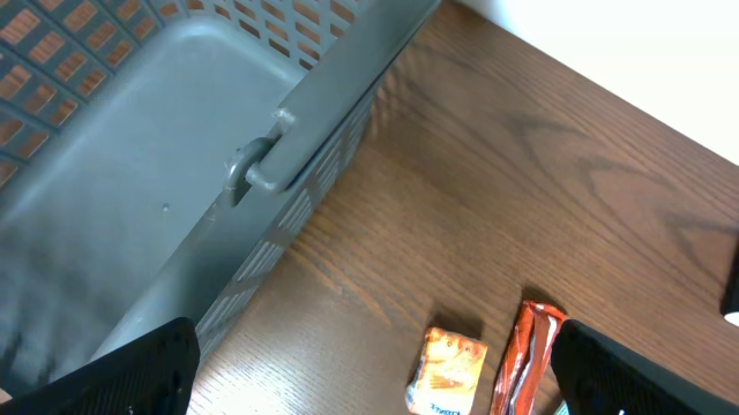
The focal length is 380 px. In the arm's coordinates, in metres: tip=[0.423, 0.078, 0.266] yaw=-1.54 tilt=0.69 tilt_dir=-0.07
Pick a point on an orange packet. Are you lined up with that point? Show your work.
Orange packet: at (440, 392)
Spot straight below the gripper: (347, 306)
Error right in the image ≈ 0.081 m
Error up in the image ≈ -0.071 m
Image right, in the arm's axes = (cos(yaw), sin(yaw)) = (cos(-1.54), sin(-1.54)) = (0.031, -1.000)
Image up, in the arm's axes = (-sin(yaw), cos(yaw)) = (1.000, 0.031)
Move = error right × image right + error up × image up = 0.081 × (0.031, -1.000) + (-0.071) × (1.000, 0.031) = (-0.068, -0.083) m
New position = tip + move = (0.423, 0.078) + (-0.068, -0.083) = (0.355, -0.005) m
Length of the move = √((-0.068)² + (-0.083)²) = 0.107 m
Lined up (within 0.02 m)? 0.107 ≥ 0.02, so no
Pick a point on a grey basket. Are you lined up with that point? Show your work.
Grey basket: at (152, 84)
Spot straight below the gripper: (347, 306)
Error right in the image ≈ -0.185 m
Error up in the image ≈ 0.197 m
Image right, in the arm's axes = (cos(yaw), sin(yaw)) = (cos(-1.54), sin(-1.54)) = (0.031, -1.000)
Image up, in the arm's axes = (-sin(yaw), cos(yaw)) = (1.000, 0.031)
Move = error right × image right + error up × image up = -0.185 × (0.031, -1.000) + 0.197 × (1.000, 0.031) = (0.191, 0.191) m
New position = tip + move = (0.423, 0.078) + (0.191, 0.191) = (0.614, 0.269) m
Length of the move = √(0.191² + 0.191²) = 0.270 m
Lined up (within 0.02 m)? 0.270 ≥ 0.02, so no
